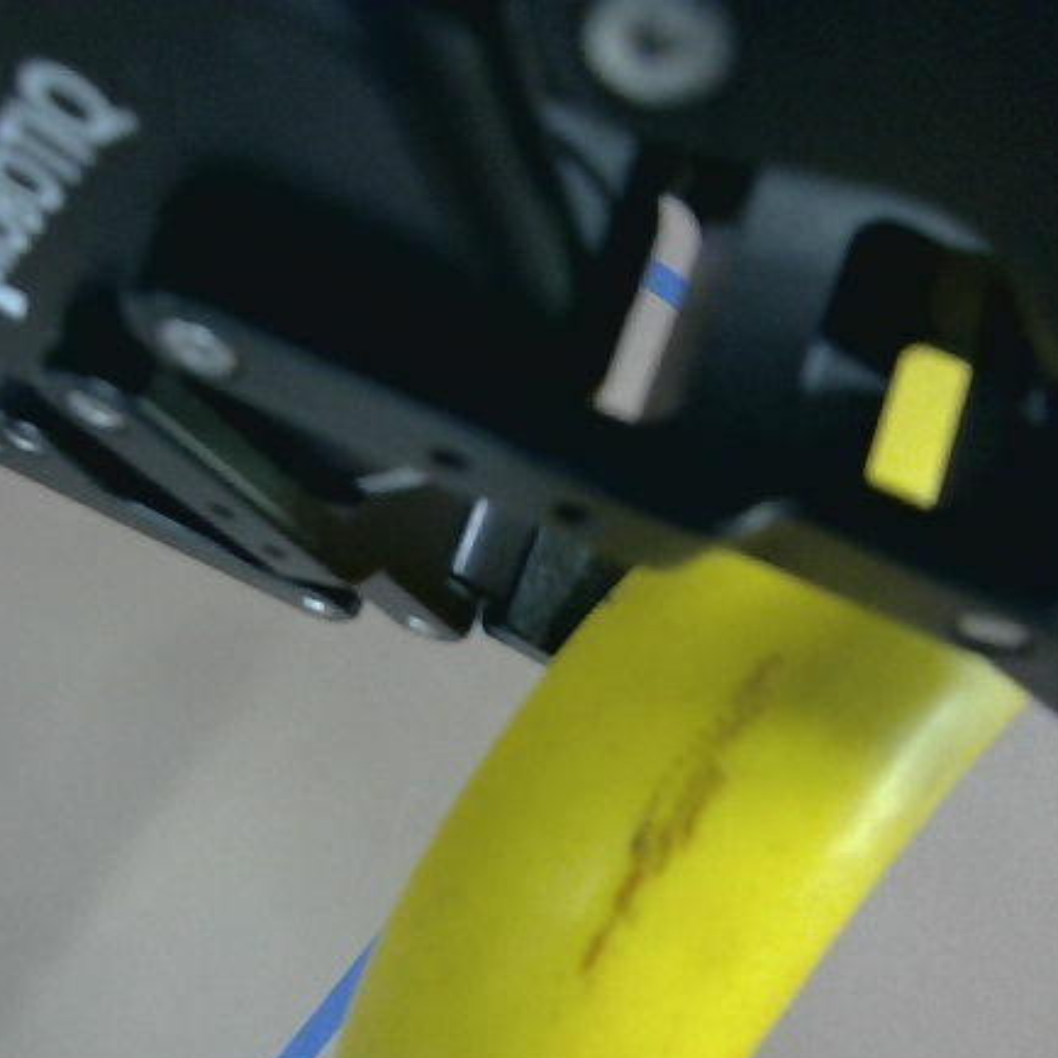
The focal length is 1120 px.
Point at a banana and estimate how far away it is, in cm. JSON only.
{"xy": [664, 925], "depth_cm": 10.6}
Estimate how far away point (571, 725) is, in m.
0.114
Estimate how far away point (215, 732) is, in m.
0.402
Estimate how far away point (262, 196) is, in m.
0.079
